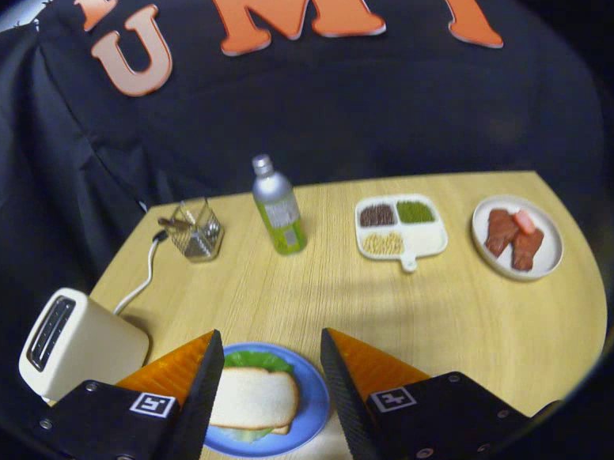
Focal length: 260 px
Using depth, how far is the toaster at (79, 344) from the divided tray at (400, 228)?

about 547 millimetres

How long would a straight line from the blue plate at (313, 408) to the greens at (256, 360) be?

about 109 millimetres

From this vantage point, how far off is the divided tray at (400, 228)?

about 451 millimetres

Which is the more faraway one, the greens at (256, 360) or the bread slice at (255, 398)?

the greens

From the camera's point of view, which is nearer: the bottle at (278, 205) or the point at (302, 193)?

the bottle at (278, 205)

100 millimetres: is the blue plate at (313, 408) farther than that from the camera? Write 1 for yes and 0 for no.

1

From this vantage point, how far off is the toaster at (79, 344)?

about 204 millimetres

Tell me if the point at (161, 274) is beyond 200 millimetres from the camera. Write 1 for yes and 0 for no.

1

